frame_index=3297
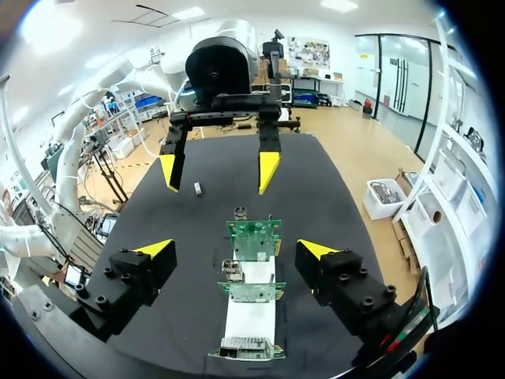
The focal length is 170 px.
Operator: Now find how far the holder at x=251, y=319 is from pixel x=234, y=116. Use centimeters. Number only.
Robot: 29.8
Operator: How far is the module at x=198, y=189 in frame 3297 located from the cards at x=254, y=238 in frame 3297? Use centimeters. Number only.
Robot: 29.2
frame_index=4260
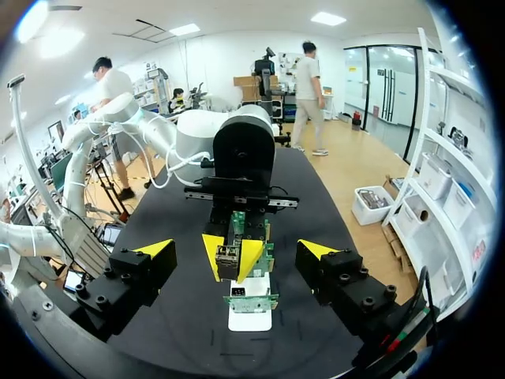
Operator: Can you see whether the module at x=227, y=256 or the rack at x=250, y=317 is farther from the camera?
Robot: rack
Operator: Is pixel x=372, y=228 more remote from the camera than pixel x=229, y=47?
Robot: no
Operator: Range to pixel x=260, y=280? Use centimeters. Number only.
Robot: 28.4
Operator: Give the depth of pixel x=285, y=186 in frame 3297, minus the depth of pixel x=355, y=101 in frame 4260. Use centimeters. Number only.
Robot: -297.8
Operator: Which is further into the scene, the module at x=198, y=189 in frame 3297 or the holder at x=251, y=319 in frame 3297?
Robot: module
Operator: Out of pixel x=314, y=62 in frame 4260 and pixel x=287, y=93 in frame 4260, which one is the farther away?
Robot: pixel x=287, y=93 in frame 4260
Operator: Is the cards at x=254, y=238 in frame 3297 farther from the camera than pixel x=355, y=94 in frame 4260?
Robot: no
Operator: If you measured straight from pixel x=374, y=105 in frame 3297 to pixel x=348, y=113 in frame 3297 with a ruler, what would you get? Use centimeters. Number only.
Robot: 92.2
